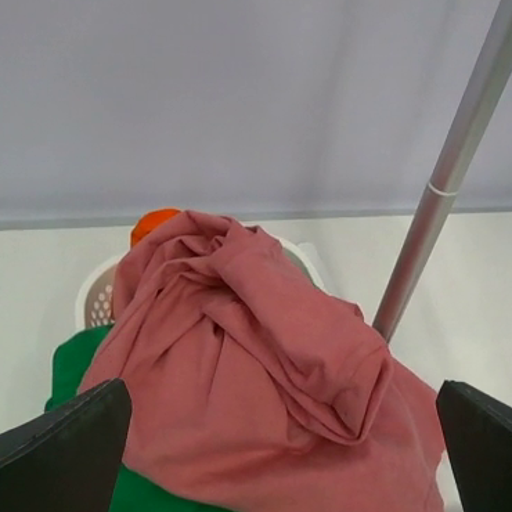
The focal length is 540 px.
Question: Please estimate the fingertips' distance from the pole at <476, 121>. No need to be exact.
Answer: 0.27 m

